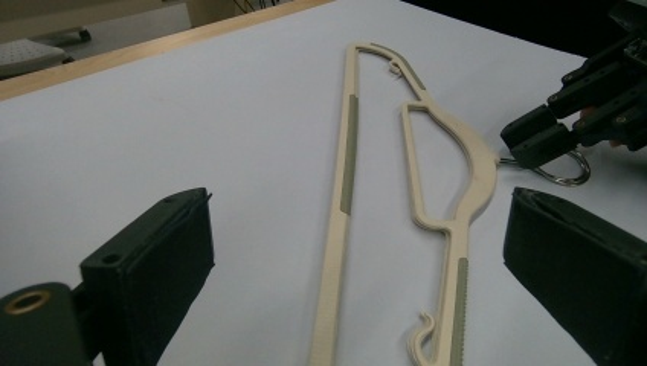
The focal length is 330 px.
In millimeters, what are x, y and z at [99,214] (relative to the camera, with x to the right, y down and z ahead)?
(-154, 21, 225)

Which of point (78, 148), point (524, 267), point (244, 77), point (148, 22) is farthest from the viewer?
point (148, 22)

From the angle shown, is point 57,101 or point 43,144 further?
point 57,101

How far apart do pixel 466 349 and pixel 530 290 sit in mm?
105

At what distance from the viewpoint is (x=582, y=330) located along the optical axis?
0.071 metres

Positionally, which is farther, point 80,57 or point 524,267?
point 80,57

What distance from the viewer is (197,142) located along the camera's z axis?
0.283 m

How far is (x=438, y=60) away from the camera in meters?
0.407

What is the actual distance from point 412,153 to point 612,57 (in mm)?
161

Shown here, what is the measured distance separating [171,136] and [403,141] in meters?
0.203

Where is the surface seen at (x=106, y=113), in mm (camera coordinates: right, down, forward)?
(-204, -65, 308)

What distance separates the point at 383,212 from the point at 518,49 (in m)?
0.357

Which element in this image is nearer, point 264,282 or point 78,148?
point 264,282

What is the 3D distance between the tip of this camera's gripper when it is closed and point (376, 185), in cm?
14.4

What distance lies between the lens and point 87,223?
220mm

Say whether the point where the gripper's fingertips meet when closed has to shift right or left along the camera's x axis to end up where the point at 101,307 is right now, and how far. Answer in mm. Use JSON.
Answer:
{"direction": "left", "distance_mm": 49}

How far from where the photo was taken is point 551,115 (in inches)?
10.20

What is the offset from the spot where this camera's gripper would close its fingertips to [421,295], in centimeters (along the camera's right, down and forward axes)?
(4.7, 5.8, 7.9)

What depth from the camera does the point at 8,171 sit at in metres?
0.252

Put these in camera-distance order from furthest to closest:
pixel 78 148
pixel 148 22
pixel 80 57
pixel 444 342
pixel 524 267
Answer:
pixel 148 22
pixel 80 57
pixel 78 148
pixel 444 342
pixel 524 267

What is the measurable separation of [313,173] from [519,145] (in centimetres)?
16.1

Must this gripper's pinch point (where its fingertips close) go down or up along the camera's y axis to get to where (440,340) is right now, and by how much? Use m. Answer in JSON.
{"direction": "down", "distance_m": 0.072}

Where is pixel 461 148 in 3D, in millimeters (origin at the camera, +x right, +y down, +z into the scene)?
(120, -30, 288)

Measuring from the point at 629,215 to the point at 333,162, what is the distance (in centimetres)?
22.1

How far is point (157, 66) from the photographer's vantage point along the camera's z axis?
374mm

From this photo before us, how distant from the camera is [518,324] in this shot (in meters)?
0.182

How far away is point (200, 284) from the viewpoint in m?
0.087
